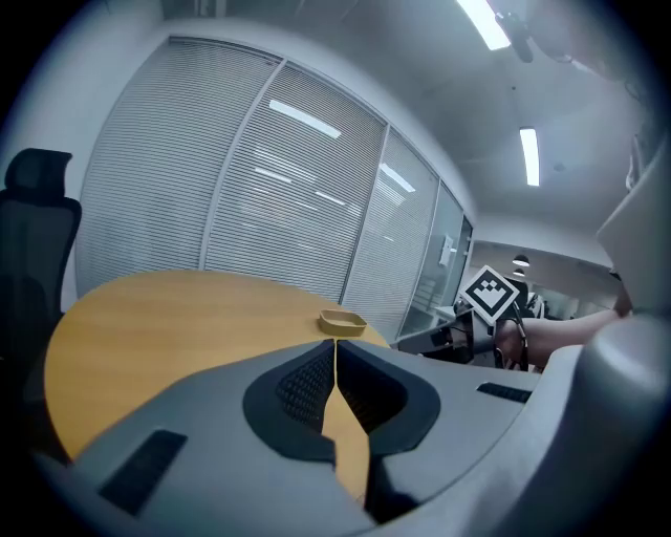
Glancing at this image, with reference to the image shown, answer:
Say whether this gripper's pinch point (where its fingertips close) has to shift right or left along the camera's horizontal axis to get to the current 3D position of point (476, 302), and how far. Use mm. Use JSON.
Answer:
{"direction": "right", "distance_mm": 190}

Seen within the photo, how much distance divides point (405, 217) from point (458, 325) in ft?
6.149

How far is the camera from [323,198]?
123.1cm

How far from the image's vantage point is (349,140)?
47.79 inches

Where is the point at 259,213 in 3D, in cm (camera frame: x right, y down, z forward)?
(-54.2, -38.4, 101.5)

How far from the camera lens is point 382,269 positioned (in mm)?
1765

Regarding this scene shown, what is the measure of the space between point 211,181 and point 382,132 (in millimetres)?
1690

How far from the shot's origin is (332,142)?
114.7 cm

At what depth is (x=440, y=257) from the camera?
2505 millimetres

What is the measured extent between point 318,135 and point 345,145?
268mm

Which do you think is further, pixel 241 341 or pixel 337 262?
pixel 337 262

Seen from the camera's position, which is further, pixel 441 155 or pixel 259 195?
pixel 441 155

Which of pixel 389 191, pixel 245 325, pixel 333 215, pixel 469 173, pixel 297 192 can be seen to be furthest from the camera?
pixel 469 173

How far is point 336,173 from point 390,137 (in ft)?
3.108

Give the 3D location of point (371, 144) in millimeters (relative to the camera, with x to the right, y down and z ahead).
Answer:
(352, -1248, 1336)

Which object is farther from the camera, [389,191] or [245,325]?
[389,191]

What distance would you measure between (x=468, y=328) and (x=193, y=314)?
65.5 centimetres

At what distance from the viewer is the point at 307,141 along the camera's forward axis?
3.433ft

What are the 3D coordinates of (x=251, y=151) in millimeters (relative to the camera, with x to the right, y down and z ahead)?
(-594, -810, 874)

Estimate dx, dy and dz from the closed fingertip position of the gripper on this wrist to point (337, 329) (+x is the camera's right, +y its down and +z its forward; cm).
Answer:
(-0.7, 16.6, 42.7)

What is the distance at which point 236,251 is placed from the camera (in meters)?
0.987

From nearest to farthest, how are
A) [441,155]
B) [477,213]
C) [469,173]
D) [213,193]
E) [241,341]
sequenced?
[241,341] → [213,193] → [441,155] → [469,173] → [477,213]

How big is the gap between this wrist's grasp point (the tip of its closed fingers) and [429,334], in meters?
0.175

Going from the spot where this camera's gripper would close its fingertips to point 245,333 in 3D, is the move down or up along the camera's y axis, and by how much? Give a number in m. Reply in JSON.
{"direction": "down", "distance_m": 0.132}

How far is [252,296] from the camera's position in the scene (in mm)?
670

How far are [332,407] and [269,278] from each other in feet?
3.459

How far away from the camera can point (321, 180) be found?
118.6 centimetres
